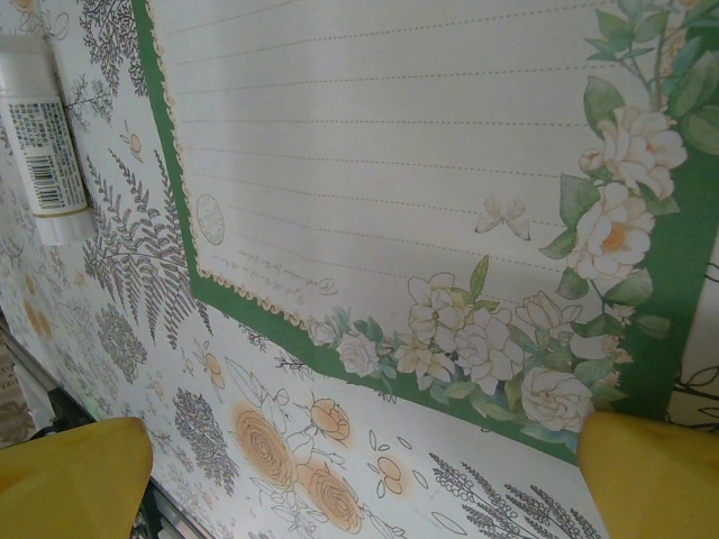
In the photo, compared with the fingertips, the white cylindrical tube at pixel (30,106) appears higher.
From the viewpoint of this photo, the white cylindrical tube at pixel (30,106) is 201mm away.
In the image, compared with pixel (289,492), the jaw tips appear higher.
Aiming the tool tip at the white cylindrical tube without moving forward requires 154mm to the left and 55mm up.
